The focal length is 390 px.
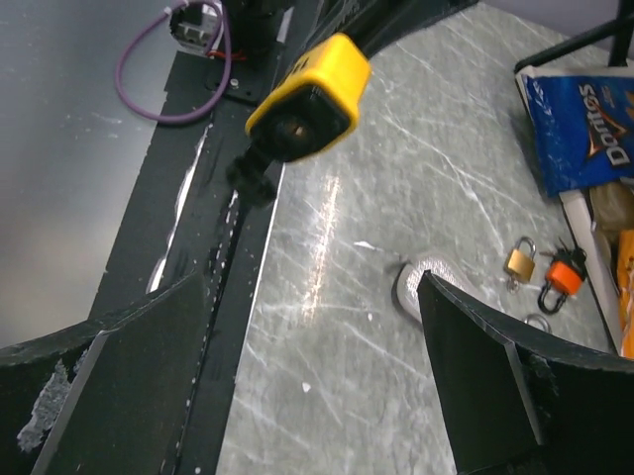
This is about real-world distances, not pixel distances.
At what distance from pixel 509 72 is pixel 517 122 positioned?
0.321 feet

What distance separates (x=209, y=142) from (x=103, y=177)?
0.402ft

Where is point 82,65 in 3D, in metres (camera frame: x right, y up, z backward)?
(-0.288, 0.202, -0.459)

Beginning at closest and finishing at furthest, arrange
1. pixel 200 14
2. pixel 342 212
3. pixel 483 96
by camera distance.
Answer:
1. pixel 342 212
2. pixel 200 14
3. pixel 483 96

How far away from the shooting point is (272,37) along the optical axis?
1.681 feet

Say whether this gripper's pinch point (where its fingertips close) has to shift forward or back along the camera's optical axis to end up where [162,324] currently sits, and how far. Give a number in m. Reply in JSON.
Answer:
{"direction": "back", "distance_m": 0.037}

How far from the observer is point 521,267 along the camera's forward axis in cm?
51.4

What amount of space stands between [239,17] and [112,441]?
488 mm

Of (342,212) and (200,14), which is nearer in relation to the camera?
(342,212)

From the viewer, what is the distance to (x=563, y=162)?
21.33 inches

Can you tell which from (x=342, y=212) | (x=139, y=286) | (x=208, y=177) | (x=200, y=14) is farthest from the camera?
(x=200, y=14)

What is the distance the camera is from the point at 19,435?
0.205 feet

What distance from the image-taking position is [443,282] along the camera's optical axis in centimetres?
13.3

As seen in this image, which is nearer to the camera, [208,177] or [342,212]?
[208,177]

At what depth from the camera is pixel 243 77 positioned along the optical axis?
50.3cm

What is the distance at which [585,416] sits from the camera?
54 millimetres

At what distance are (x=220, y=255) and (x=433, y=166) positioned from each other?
0.313 m

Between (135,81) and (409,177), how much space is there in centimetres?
36.6

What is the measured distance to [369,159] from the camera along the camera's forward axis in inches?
20.51

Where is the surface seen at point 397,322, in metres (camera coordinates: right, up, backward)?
(0.087, -0.102, -0.459)

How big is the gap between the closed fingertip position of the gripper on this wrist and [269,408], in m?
0.297

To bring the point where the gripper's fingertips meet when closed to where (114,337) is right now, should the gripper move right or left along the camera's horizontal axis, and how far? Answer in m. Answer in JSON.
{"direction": "left", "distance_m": 0.042}

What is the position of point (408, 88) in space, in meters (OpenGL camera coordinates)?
(0.126, 0.219, -0.578)

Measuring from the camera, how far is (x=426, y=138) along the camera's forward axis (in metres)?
0.557

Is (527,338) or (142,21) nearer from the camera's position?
(527,338)

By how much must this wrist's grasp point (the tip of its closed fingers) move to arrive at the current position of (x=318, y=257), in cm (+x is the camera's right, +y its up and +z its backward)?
(-0.1, -0.8, -31.1)

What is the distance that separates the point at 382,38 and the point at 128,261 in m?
0.344
